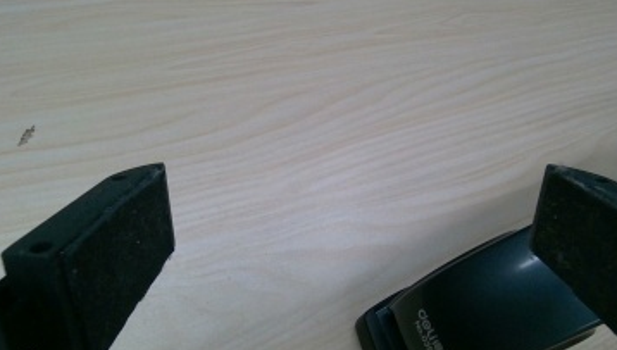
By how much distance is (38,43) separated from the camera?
11.19 inches

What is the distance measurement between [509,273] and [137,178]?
13.5 cm

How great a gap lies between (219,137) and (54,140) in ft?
0.33

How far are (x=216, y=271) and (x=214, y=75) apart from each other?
6.01 inches

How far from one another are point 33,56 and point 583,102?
43.9cm

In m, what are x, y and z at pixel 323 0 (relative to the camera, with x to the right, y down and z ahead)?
(0.014, -0.166, 0.356)

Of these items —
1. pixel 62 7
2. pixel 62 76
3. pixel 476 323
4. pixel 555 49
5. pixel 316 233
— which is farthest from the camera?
pixel 555 49

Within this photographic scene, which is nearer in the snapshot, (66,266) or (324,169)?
(66,266)

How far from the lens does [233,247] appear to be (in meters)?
0.21

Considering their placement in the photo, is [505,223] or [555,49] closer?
[505,223]

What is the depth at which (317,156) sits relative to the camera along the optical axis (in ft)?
0.82

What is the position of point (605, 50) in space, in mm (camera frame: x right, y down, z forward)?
(302, -126, 364)

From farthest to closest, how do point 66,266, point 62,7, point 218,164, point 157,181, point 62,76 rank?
point 62,7 > point 62,76 > point 218,164 > point 157,181 > point 66,266

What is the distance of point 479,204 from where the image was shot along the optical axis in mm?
242

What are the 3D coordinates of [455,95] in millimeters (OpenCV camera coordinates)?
(120, -65, 300)

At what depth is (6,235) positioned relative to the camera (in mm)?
201

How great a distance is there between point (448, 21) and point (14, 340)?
0.39m

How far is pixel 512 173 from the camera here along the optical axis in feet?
0.85

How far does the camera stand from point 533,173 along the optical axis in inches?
10.31

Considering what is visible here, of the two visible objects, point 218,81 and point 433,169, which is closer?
point 433,169

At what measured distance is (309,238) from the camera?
216 mm

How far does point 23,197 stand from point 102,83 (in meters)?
0.10

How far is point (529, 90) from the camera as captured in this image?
0.31 meters
